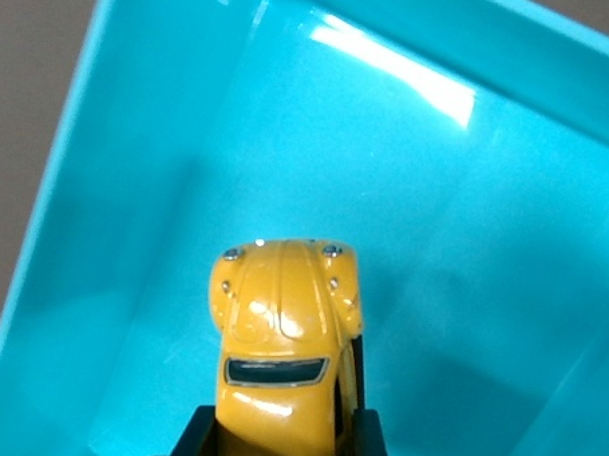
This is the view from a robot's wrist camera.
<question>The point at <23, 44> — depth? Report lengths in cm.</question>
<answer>Maybe 29.7 cm.</answer>
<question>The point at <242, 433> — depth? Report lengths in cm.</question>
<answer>Maybe 14.7 cm.</answer>
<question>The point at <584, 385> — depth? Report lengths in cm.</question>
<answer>Maybe 23.7 cm.</answer>
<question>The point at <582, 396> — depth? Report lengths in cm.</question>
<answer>Maybe 23.4 cm.</answer>
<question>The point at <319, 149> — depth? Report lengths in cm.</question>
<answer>Maybe 26.6 cm.</answer>
